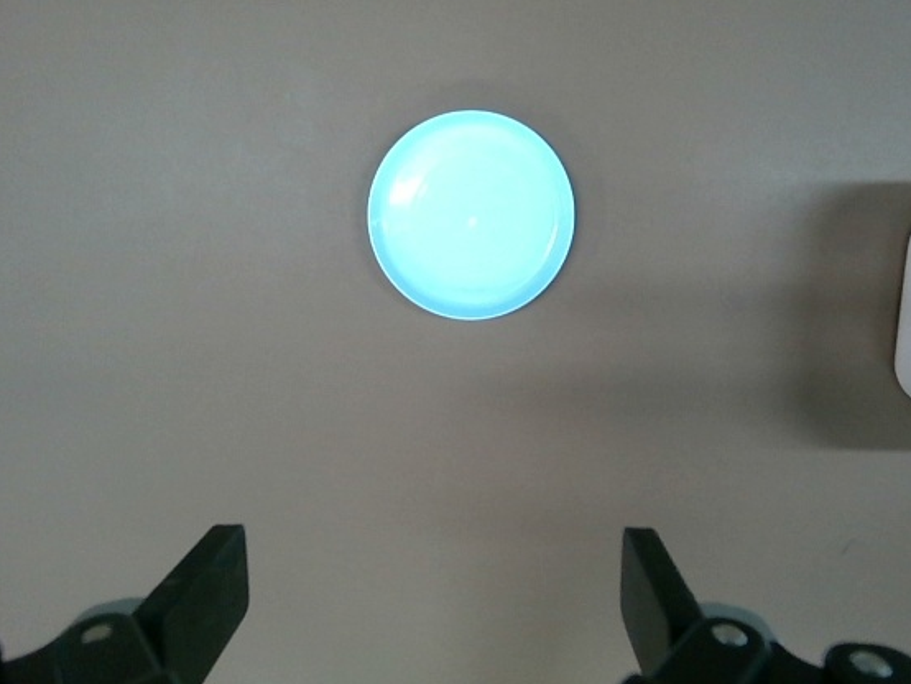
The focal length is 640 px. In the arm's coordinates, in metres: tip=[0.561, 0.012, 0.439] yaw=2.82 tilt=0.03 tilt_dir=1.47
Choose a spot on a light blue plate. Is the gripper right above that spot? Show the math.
Light blue plate: pixel (471, 209)
Going straight down, the gripper lands at: (460, 335)
Error right in the image ≈ 0.012 m
Error up in the image ≈ 0.118 m
Image right, in the arm's axes = (cos(yaw), sin(yaw)) = (cos(2.82), sin(2.82)) = (-0.949, 0.316)
Image up, in the arm's axes = (-sin(yaw), cos(yaw)) = (-0.316, -0.949)
Move = error right · image right + error up · image up = 0.012 · (-0.949, 0.316) + 0.118 · (-0.316, -0.949) = (-0.049, -0.108) m
Target = tip + move = (0.561, 0.012) + (-0.049, -0.108) = (0.512, -0.096) m
Distance to move = √((-0.049)² + (-0.108)²) = 0.119 m
Lined up (within 0.02 m)? 0.119 ≥ 0.02, so no
